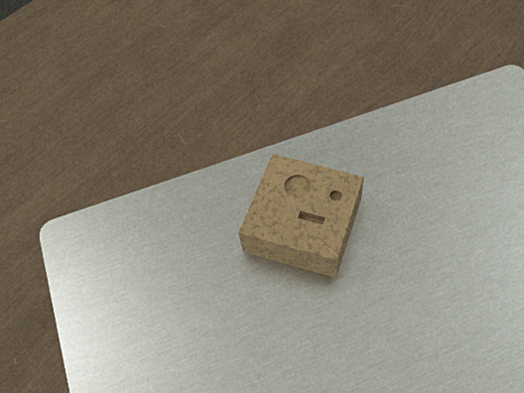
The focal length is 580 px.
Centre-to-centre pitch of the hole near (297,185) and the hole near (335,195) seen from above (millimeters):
28
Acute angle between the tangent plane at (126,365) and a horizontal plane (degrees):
0
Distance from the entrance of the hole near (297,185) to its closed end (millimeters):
3
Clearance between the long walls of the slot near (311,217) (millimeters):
6
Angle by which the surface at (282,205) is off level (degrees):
0
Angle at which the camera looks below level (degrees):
58
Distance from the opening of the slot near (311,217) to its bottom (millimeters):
6
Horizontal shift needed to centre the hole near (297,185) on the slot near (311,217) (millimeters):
28
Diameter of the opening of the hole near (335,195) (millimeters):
9
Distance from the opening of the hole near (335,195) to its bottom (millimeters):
4
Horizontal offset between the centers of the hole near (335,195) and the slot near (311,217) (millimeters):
25
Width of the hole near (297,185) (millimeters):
19
